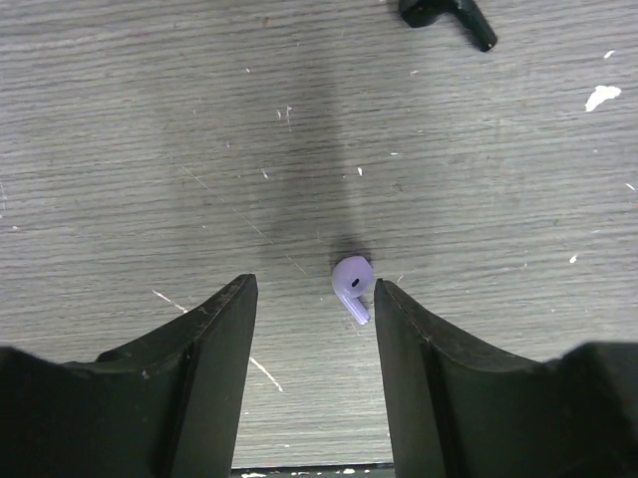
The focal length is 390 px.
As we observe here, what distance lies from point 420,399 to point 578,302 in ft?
0.405

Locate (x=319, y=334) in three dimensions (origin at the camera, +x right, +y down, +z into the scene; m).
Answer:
(0.000, 0.042, 0.177)

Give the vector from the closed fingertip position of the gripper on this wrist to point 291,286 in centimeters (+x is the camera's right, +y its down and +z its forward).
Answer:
(-0.9, 0.2, 1.6)

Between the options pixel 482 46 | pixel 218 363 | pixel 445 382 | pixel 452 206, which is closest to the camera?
pixel 445 382

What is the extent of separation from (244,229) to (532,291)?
123 millimetres

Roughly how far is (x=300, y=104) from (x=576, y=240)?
0.119m

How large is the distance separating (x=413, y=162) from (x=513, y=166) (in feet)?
0.120

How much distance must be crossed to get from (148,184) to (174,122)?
0.027 metres

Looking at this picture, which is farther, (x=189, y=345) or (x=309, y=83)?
(x=309, y=83)

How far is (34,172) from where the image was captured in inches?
5.68

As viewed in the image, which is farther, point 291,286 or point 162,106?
point 291,286

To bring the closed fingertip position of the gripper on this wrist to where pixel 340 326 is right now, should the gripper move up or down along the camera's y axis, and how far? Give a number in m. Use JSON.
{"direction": "down", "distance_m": 0.021}

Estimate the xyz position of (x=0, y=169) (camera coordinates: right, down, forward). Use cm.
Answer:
(-11.9, -2.6, 14.4)

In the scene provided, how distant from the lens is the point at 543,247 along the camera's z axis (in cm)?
15.5

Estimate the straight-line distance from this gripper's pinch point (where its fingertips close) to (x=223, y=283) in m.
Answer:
0.042

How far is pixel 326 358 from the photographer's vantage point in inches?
7.24

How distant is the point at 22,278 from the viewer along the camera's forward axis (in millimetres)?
167

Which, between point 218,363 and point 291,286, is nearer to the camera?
point 218,363

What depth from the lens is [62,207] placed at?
151mm

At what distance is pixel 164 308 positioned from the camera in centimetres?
17.2

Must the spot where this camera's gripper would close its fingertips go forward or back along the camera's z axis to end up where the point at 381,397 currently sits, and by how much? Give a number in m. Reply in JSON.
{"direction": "forward", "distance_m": 0.046}

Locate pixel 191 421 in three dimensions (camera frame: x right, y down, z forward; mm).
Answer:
(-24, 34, 73)

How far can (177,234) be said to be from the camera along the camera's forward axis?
15.5cm

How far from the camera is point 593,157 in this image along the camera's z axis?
0.451 ft

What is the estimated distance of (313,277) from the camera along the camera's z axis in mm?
163

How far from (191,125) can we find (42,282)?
0.330ft

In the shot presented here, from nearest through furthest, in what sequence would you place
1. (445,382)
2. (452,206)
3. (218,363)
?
(445,382) < (218,363) < (452,206)
